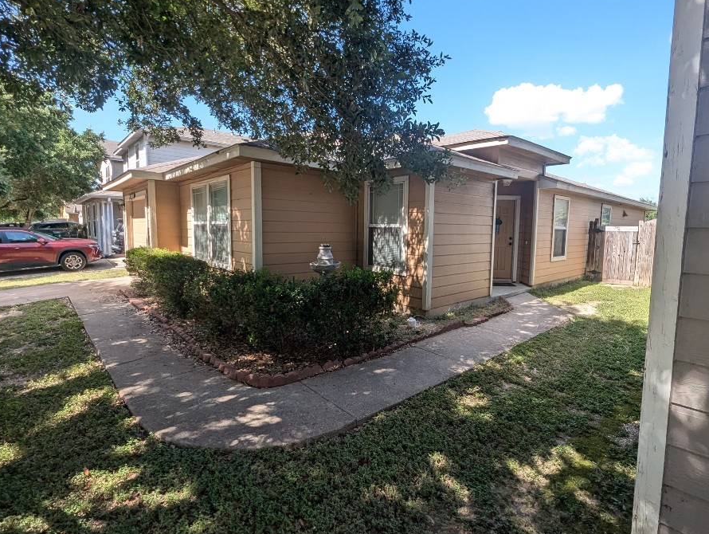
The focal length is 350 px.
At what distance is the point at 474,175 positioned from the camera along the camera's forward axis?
669cm

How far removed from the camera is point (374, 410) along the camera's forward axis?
3.24m

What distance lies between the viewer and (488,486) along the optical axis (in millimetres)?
2333

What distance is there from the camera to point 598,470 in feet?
8.24

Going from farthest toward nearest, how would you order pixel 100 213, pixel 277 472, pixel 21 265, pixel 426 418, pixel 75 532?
pixel 100 213 → pixel 21 265 → pixel 426 418 → pixel 277 472 → pixel 75 532

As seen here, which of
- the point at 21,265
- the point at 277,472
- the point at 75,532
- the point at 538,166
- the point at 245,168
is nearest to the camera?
the point at 75,532

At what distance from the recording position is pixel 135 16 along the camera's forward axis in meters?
3.66

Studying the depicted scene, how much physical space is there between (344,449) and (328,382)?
118cm

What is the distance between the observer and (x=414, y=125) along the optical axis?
3800 millimetres

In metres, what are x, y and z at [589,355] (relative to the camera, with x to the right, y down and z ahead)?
(3.17, 1.18, 4.74)

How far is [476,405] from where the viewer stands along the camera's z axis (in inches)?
133

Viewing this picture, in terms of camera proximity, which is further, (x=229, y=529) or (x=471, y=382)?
(x=471, y=382)

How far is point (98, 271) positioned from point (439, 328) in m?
11.8

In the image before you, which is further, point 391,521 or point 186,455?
point 186,455

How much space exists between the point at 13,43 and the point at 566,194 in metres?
11.6

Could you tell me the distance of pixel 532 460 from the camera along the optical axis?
261 centimetres

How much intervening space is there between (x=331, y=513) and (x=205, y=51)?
15.1 ft

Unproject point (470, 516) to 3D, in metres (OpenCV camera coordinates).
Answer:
(0.68, 1.46, 2.10)

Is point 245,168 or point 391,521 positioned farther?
point 245,168

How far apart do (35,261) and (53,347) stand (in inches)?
358

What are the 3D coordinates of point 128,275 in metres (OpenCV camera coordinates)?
(-6.94, 0.24, 10.86)

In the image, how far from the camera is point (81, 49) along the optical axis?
11.8ft

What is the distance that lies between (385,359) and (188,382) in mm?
2282
